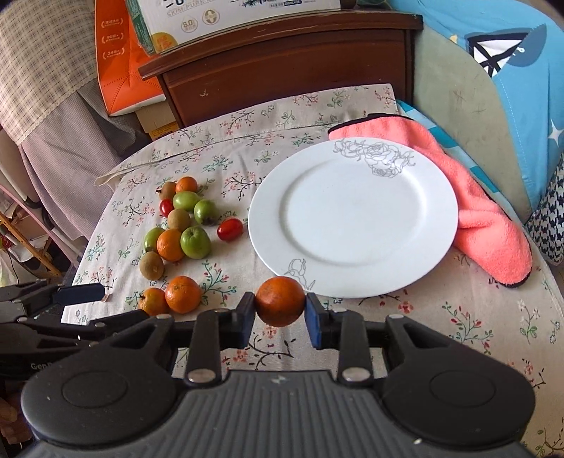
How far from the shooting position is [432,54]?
29.4 cm

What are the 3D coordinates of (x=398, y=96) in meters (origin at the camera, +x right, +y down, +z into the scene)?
(0.232, -0.271, 0.414)

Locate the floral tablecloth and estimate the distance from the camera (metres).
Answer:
[458,317], 0.166 metres

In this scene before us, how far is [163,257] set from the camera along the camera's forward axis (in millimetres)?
251

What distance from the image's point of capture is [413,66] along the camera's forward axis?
36.9cm

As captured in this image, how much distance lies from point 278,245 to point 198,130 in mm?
301

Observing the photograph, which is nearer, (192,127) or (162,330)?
(162,330)

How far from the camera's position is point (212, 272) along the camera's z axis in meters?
0.246

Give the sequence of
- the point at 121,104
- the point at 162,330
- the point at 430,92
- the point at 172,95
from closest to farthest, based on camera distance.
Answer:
the point at 162,330 < the point at 430,92 < the point at 172,95 < the point at 121,104

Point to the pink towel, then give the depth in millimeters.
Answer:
[494,226], 167 millimeters

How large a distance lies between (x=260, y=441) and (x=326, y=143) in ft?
1.036

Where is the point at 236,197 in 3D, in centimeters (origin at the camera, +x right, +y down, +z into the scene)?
(-5.0, -4.7, 30.8)

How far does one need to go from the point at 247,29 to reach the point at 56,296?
429 millimetres

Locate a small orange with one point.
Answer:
(280,301)

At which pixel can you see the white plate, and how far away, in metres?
[353, 218], 0.241 metres

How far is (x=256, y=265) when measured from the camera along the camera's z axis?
0.237m

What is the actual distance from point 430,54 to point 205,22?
0.390 m

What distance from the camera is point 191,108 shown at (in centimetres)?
42.6

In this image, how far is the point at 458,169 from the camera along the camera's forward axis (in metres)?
0.229

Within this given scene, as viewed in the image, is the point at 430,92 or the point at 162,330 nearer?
the point at 162,330

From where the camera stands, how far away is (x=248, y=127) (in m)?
0.408
